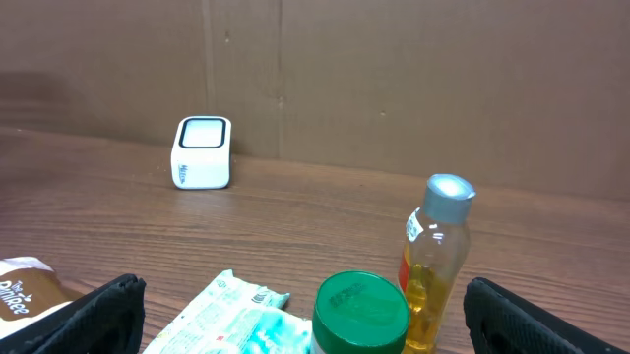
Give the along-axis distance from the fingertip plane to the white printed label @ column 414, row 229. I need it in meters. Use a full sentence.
The forward offset of the white printed label @ column 414, row 229 from the gripper's fingertips along the gripper's axis is 0.121 m.
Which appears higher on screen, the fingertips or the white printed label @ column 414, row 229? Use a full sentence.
The white printed label @ column 414, row 229 is higher in the picture.
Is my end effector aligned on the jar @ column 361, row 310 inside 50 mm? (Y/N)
N.
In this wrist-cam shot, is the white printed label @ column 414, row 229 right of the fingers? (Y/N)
Y.
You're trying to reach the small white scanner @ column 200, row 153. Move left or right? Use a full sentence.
Relative to my fingers, the small white scanner @ column 200, row 153 is on my left.
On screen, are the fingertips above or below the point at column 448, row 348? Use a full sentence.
The fingertips appear above the point at column 448, row 348 in the picture.
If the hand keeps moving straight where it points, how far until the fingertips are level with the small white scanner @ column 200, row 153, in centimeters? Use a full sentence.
Only counting the approach direction, the small white scanner @ column 200, row 153 is forward of the fingertip plane by 39.8 cm.
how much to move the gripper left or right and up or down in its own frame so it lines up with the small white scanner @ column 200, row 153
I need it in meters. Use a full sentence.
The sideways and vertical offset from the gripper's axis to the small white scanner @ column 200, row 153 is 0.179 m left and 0.106 m down.
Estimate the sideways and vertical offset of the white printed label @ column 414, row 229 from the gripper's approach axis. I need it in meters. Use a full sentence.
The in-plane displacement from the gripper axis to the white printed label @ column 414, row 229 amounts to 0.073 m right and 0.059 m down.
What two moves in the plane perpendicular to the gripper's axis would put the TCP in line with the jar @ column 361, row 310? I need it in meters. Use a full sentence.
Aligning the claw with the jar @ column 361, row 310 in gripper coordinates takes 0.032 m right and 0.096 m down.
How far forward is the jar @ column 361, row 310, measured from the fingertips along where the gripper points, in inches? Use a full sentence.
The jar @ column 361, row 310 lies ahead of the gripper tips, along the gripper axis, by 3.2 in.
